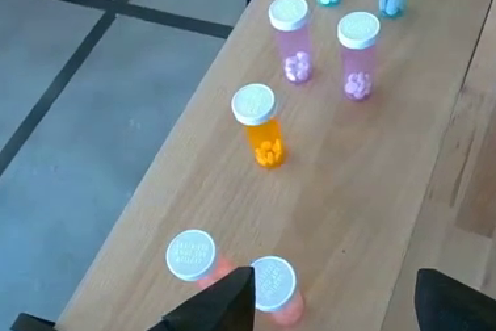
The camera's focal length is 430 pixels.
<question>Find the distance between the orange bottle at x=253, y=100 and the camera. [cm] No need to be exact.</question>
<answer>approx. 25 cm</answer>
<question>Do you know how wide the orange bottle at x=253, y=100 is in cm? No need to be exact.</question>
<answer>approx. 2 cm</answer>
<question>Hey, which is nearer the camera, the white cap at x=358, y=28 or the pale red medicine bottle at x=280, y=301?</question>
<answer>the pale red medicine bottle</answer>
